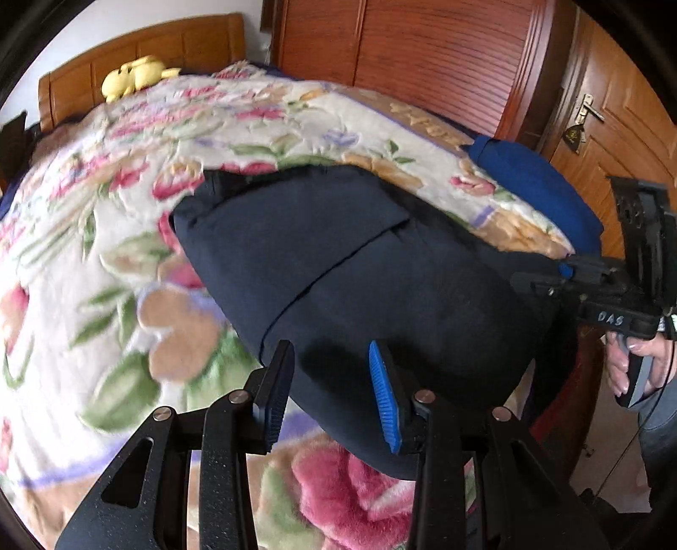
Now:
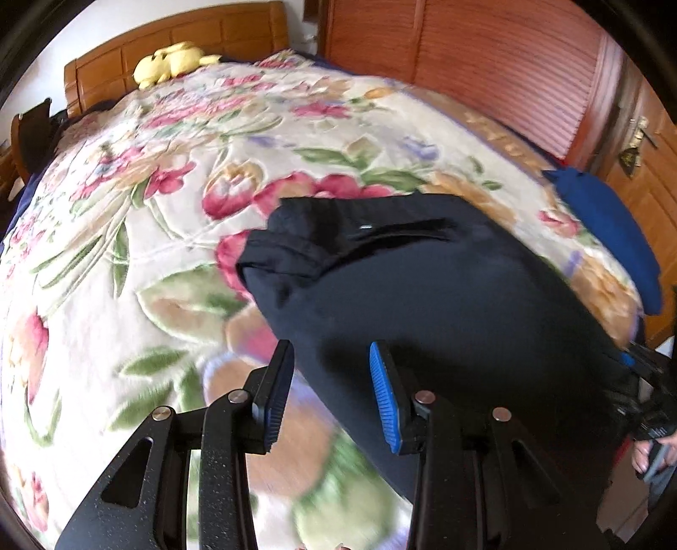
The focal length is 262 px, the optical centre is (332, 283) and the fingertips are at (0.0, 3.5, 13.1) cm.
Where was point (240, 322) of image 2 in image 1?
[169, 264]
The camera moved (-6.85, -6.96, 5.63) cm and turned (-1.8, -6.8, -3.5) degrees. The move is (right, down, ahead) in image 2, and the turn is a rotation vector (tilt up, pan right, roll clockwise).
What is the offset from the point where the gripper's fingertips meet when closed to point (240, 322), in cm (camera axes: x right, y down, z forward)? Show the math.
In image 1: (169, 264)
Lens distortion: too large to triangulate
Estimated depth ~ 20.0 cm
Right of the camera ~ -7.4 cm
Down from the camera ~ 3.1 cm
Offset = (right, down, depth) - fingertips = (-7.4, 3.1, 20.0) - (0.0, 3.5, 13.1) = (-7.4, -0.4, 6.9) cm
If I closed now, would that point be between the fingertips? no
